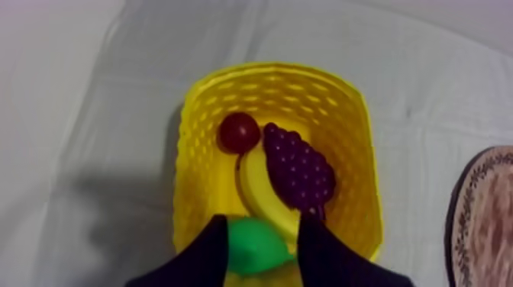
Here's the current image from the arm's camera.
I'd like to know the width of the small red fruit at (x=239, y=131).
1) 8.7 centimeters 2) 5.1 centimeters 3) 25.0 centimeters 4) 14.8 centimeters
2) 5.1 centimeters
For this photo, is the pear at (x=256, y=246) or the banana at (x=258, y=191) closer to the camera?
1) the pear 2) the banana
1) the pear
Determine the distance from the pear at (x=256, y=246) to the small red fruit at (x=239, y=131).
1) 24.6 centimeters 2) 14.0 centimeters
2) 14.0 centimeters
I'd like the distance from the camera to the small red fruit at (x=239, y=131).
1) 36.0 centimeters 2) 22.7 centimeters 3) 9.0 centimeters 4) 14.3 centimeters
1) 36.0 centimeters
